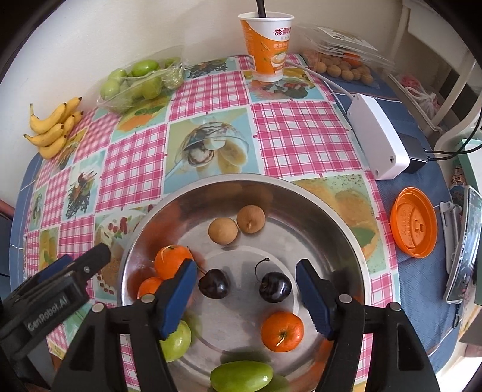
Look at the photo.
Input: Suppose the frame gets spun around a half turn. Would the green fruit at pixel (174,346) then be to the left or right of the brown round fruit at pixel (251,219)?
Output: right
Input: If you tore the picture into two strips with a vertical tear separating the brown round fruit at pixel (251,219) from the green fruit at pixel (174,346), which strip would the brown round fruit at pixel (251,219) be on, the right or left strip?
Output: right
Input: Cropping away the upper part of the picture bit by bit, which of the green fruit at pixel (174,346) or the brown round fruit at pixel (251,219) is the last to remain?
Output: the green fruit
